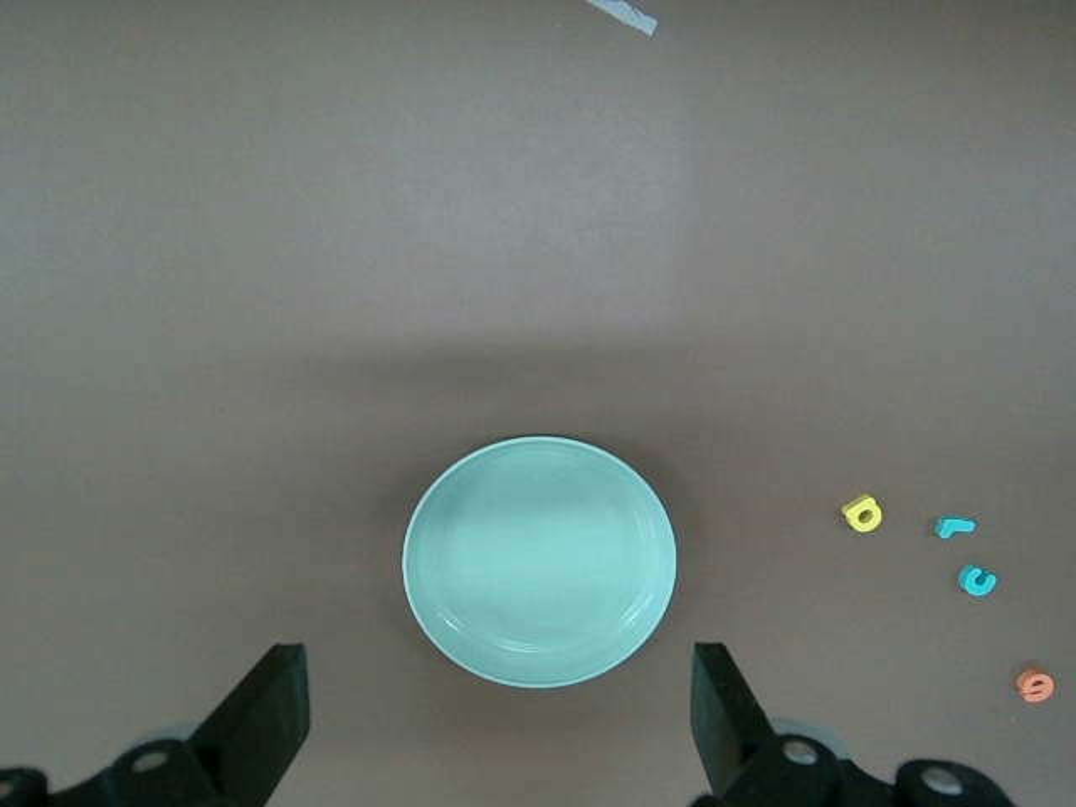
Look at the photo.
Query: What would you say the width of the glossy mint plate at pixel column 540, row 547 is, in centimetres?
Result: 19.7 cm.
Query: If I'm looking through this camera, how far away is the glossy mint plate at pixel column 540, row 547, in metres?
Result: 0.490 m.
